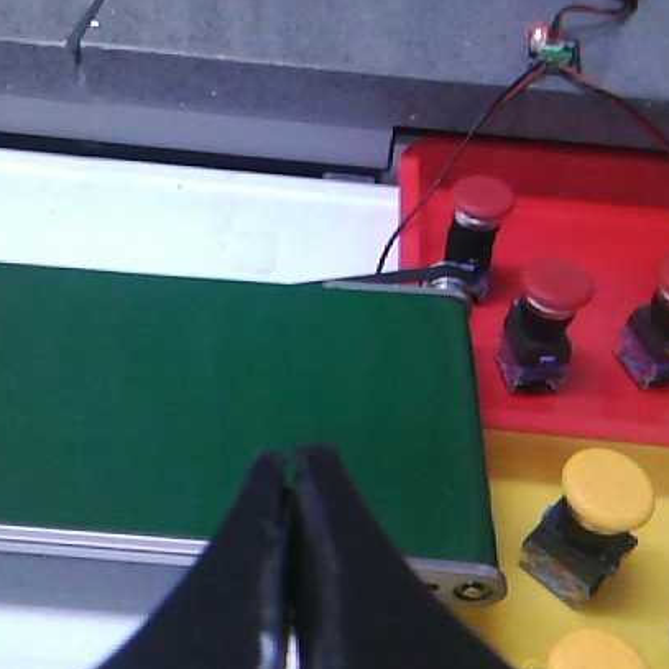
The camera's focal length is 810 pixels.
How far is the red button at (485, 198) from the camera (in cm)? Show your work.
Real size ~ 3.6 cm
Endpoints: (456, 184), (510, 211)
Size in pixels = sqrt((510 - 456)**2 + (211 - 184)**2) = 60 px
Depth = focal length * real size / size in pixels = 810 * 3.6 / 60 = 48.6 cm
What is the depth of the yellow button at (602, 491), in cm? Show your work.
Real size ~ 3.7 cm
Endpoints: (564, 491), (653, 491)
Size in pixels = 653 - 564 = 89 px
Depth = focal length * real size / size in pixels = 810 * 3.7 / 89 = 33.7 cm
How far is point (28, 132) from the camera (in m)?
0.62
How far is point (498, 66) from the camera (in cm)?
55.0
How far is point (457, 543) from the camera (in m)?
0.33
